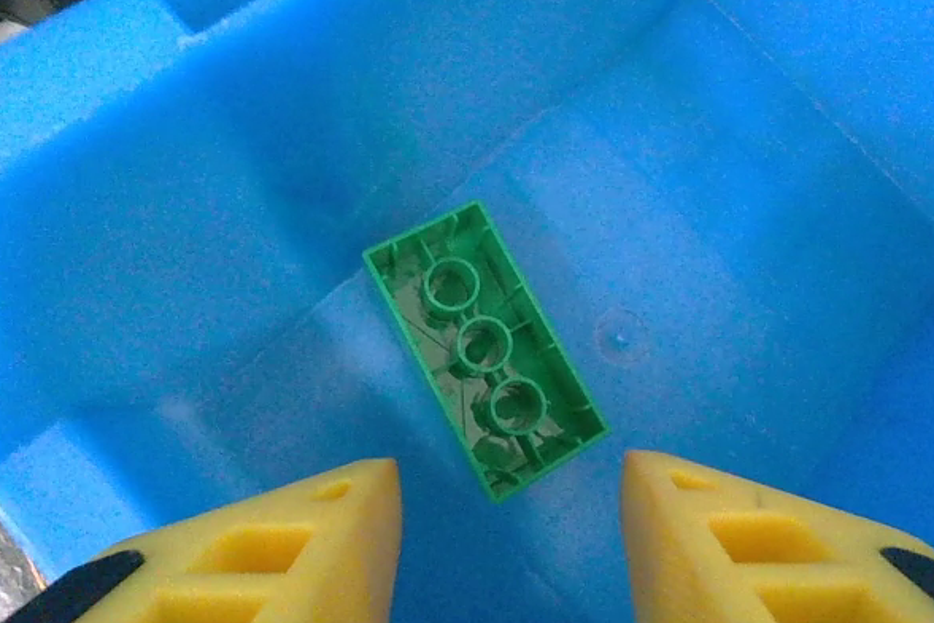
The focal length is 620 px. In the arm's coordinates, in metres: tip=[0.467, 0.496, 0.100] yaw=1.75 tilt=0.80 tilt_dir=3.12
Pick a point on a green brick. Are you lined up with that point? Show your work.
Green brick: pixel (515, 401)
Spot straight below the gripper: (457, 480)
Offset right in the picture ≈ 0.011 m
Offset up in the picture ≈ 0.017 m
Picture right, in the arm's axes = (cos(yaw), sin(yaw)) = (cos(1.75), sin(1.75)) = (-0.178, 0.984)
Picture up, in the arm's axes = (-sin(yaw), cos(yaw)) = (-0.984, -0.178)
Move = offset right * picture right + offset up * picture up = 0.011 * (-0.178, 0.984) + 0.017 * (-0.984, -0.178) = (-0.019, 0.008) m
Target = tip + move = (0.467, 0.496) + (-0.019, 0.008) = (0.448, 0.504) m
Distance to move = sqrt((-0.019)^2 + 0.008^2) = 0.021 m
Lined up (within 0.02 m)? 0.021 >= 0.02, so no
